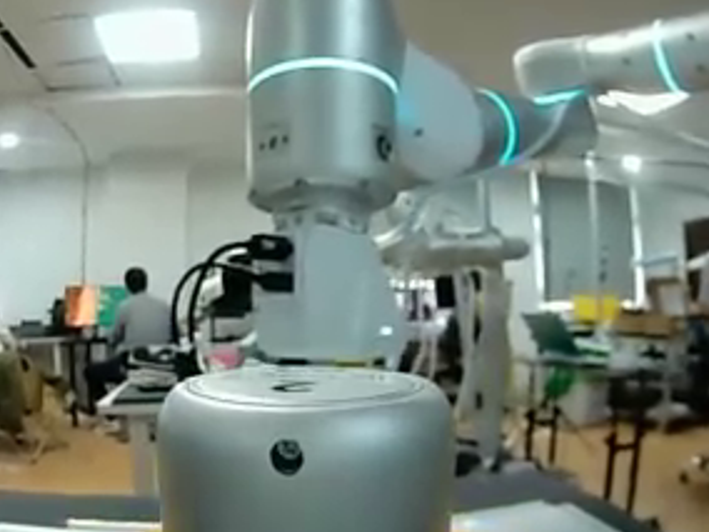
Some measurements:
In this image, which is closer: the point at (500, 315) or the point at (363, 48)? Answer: point at (363, 48)
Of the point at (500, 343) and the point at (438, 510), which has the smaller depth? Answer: point at (438, 510)
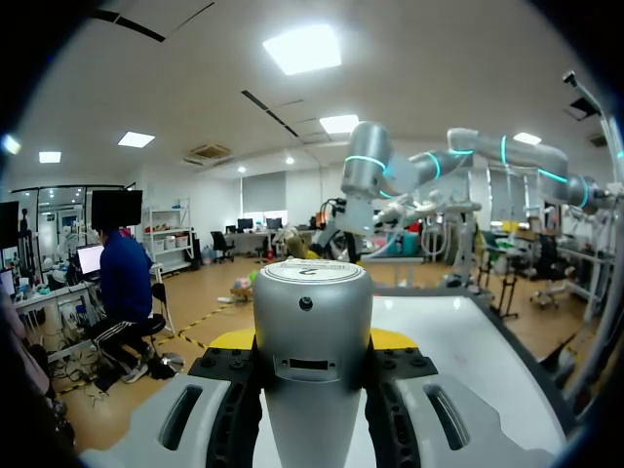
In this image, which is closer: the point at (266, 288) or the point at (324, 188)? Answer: point at (266, 288)
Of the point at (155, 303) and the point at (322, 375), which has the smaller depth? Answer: point at (322, 375)
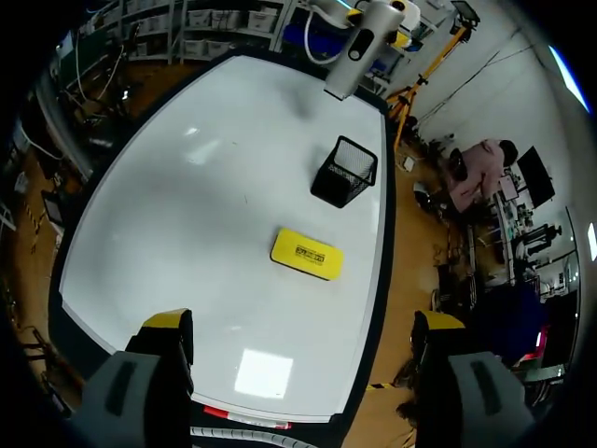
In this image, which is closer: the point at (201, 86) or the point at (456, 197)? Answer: point at (201, 86)
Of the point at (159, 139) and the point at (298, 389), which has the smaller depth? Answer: point at (298, 389)
